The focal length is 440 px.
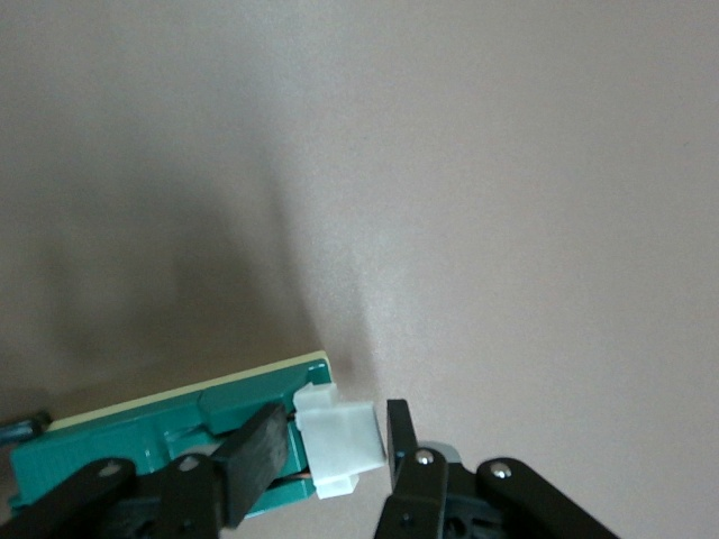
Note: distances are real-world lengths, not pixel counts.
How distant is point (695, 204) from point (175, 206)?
273 mm

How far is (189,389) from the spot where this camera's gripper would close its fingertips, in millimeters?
70

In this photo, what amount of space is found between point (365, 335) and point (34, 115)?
0.562ft

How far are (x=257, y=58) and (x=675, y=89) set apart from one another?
0.223m

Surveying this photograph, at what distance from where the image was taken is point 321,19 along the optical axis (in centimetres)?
20.1

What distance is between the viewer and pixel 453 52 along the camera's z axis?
0.699 ft

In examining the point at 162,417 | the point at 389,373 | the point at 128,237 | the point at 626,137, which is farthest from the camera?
the point at 626,137

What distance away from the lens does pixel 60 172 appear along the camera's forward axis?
0.183m

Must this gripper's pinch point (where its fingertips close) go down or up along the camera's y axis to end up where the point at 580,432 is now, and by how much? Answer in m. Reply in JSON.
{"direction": "down", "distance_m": 0.027}

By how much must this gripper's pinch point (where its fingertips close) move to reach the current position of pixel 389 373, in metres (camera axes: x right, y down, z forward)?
(0.024, -0.010, 0.047)

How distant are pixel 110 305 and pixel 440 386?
15.7 cm

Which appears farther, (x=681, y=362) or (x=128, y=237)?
(x=681, y=362)

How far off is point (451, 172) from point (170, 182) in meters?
0.131

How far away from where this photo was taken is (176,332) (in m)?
0.192

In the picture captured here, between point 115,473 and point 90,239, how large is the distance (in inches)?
4.50

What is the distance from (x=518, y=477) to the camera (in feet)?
0.343

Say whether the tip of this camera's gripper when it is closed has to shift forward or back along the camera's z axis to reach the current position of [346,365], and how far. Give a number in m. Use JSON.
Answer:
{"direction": "forward", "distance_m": 0.043}

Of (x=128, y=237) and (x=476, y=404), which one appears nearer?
(x=128, y=237)

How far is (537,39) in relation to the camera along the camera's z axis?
0.221 m

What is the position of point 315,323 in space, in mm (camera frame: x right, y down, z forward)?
(-22, 25, 204)

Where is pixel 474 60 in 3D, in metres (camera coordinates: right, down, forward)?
(0.056, -0.105, 0.215)

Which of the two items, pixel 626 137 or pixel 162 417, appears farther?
pixel 626 137

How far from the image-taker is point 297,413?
0.508ft

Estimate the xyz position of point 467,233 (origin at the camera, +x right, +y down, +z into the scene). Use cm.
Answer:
(5.2, -1.9, 21.6)

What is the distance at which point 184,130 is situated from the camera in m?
0.191

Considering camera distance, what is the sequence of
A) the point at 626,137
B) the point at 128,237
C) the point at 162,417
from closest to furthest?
the point at 162,417
the point at 128,237
the point at 626,137

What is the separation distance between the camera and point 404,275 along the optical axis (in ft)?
0.692
